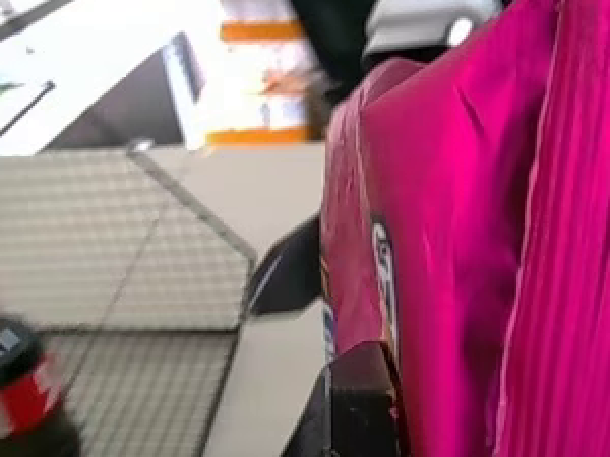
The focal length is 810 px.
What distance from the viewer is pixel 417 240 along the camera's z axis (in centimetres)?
7.1

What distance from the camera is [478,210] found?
0.213 ft

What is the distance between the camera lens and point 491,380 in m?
0.061

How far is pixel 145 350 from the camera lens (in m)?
0.586

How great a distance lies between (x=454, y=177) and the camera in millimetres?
67

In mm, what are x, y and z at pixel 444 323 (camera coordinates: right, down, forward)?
(11, 8, 65)

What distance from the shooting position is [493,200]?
0.065 meters

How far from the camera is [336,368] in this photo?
0.260 ft

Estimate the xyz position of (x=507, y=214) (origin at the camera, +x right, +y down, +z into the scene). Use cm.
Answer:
(1.6, -0.1, 6.4)

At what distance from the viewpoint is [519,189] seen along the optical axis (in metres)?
0.064

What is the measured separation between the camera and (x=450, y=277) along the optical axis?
0.214ft
